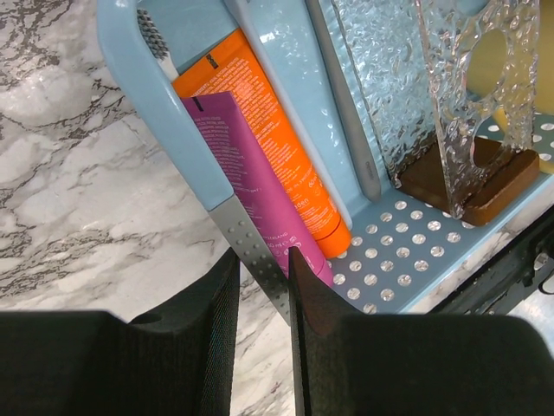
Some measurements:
### Pick the farther one: point (491, 211) or point (144, 50).
Point (491, 211) sits farther back.

### Let me know whether point (125, 179) is farther from the camera than 300 mm. (yes/no)
No

### How far does the camera sit from point (188, 291), in mm? Roughly is fine.
Point (188, 291) sits about 96 mm away.

### i need the depth for point (164, 403)
(Unit: mm) Roughly is fine.
Roughly 60 mm.

### Estimate depth: point (261, 52). (Unit: mm) Roughly is fine.
Approximately 170 mm.

### If you measured straight from point (164, 403) to point (491, 211) with a ruler, what would you get, in mm? Roughly is fine.
approx 214 mm

### How far from point (188, 291) is point (261, 52), in mm? Roughly is fine.
Best guess: 128 mm.

### Give an estimate of the distance between point (125, 179) and point (144, 50). (Unit: mm) Roughly is fine.
Around 105 mm, point to point.

